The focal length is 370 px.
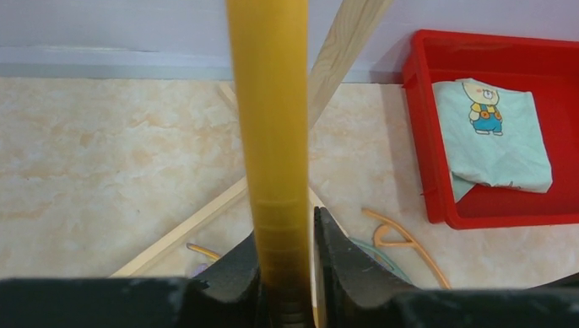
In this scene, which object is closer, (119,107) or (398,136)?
(119,107)

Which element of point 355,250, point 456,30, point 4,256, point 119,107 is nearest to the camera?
point 355,250

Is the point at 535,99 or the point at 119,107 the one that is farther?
the point at 535,99

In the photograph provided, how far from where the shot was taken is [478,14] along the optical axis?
0.502 metres

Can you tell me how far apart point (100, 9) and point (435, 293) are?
0.514 m

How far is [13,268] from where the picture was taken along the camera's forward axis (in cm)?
41.8

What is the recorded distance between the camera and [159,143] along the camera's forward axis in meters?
0.491

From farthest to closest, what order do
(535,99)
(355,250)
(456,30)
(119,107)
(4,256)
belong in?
1. (535,99)
2. (456,30)
3. (119,107)
4. (4,256)
5. (355,250)

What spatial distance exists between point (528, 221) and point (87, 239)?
55.8cm

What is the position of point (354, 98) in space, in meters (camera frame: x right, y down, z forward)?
(0.102, -0.102, 0.564)

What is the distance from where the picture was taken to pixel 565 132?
60.9 centimetres

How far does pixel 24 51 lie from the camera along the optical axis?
1.620 feet

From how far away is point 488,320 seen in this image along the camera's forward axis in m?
0.031

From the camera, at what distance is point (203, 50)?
527 millimetres

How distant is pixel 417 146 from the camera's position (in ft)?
1.786

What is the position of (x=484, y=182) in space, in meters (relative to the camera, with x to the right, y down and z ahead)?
(0.285, 0.027, 0.521)

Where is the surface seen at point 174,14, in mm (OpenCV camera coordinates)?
(-144, -187, 462)

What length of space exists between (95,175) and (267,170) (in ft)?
1.537

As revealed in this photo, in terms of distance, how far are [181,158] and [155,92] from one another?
105 millimetres

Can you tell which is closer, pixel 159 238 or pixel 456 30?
pixel 159 238

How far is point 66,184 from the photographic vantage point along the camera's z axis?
456 mm

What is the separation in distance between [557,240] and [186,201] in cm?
55.9

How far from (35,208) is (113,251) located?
10.7 cm
